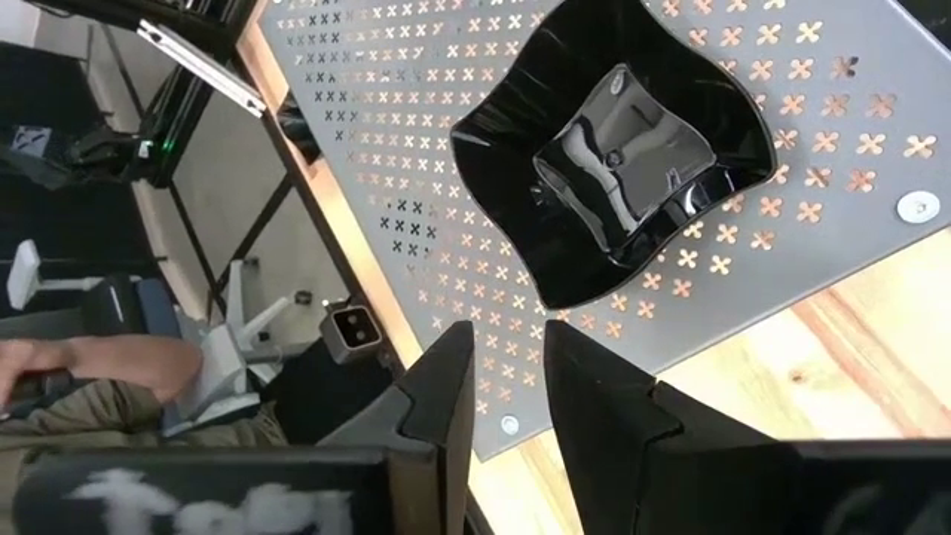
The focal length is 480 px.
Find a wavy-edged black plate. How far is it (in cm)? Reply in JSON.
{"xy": [612, 140], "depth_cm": 18.9}
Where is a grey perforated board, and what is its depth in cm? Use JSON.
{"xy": [394, 64], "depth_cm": 25.8}
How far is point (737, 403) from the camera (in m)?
0.310
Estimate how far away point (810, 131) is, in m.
0.156
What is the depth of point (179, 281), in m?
2.604
